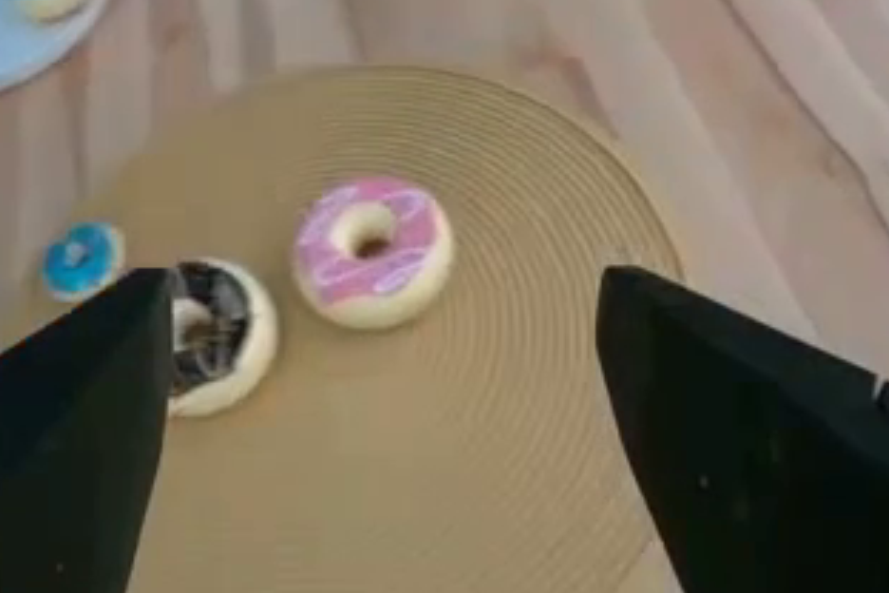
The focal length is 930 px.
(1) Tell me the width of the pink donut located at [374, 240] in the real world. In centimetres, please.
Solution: Something like 7.8 cm.
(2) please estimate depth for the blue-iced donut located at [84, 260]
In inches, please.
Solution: Approximately 20.4 in.
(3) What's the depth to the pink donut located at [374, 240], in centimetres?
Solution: About 48.1 cm.
